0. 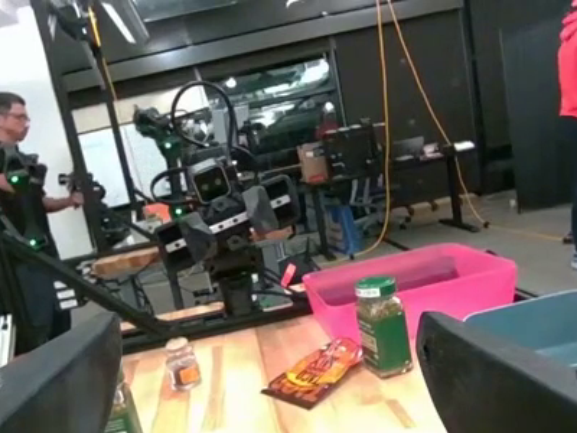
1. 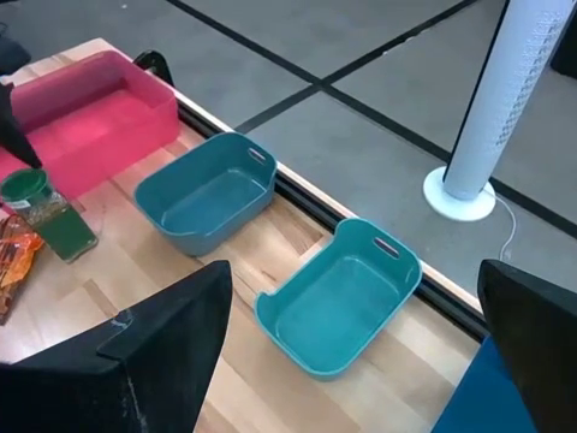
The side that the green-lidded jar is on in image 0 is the right.
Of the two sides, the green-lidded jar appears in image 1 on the left.
